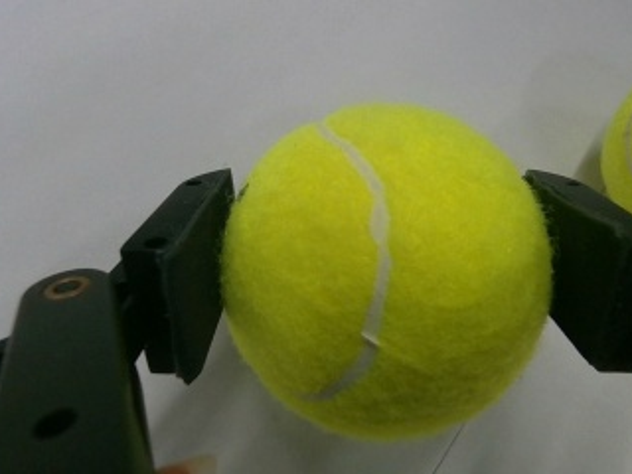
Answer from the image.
- the yellow tennis ball seen at (386, 297) distance from lens: 2.7 inches
- the point at (168, 137) depth beyond the point at (164, 297): 2.2 inches
- camera-to-point at (109, 113) distance: 5.2 inches
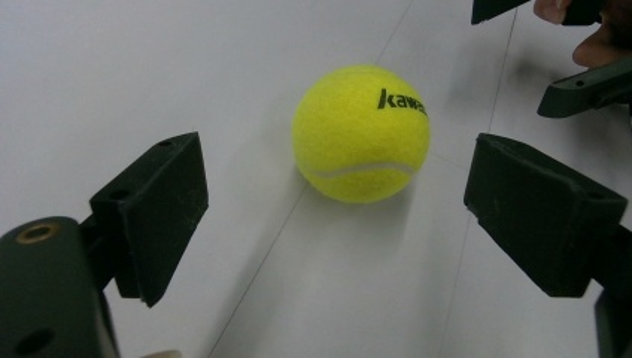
- the ball seen at (361, 133) distance from lens: 5.1 inches
- the point at (340, 306) depth beyond the point at (167, 217): 2.8 inches
- camera-to-point at (359, 270) distance: 6.4 inches
